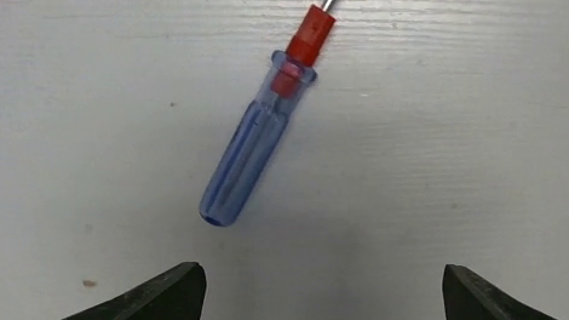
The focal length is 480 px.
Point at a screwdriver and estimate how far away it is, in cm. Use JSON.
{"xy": [263, 126], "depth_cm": 20.1}
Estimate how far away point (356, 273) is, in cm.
24.1
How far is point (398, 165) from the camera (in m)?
0.224
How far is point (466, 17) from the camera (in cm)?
20.5
